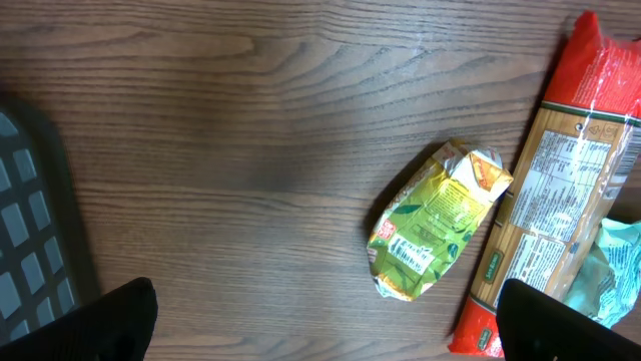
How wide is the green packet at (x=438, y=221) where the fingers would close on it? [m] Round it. approx. 0.07 m
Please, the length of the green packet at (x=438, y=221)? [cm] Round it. approx. 14 cm
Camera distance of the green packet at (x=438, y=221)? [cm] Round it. approx. 25 cm
